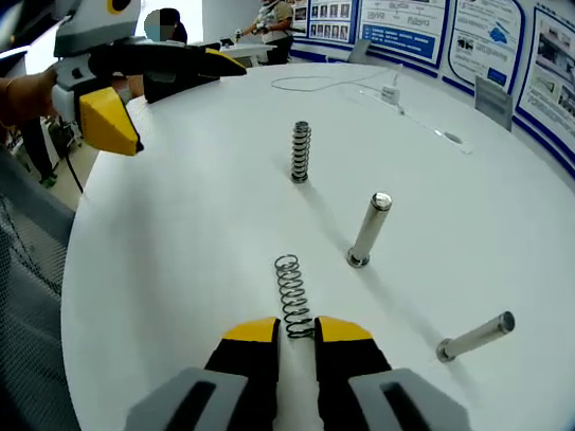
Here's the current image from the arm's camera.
How far from the camera would you say the loose spring located at (292, 292) is? Use cm.
Answer:
roughly 13.7 cm
Need to know how much deeper point (240, 131) is than point (477, 200). Use cm.
Answer:
roughly 9.3 cm
What's the range from the camera to point (402, 128)? Use cm.
Answer:
roughly 31.9 cm
What is the distance between the camera and point (428, 46)? Use cm.
Answer:
roughly 135.7 cm
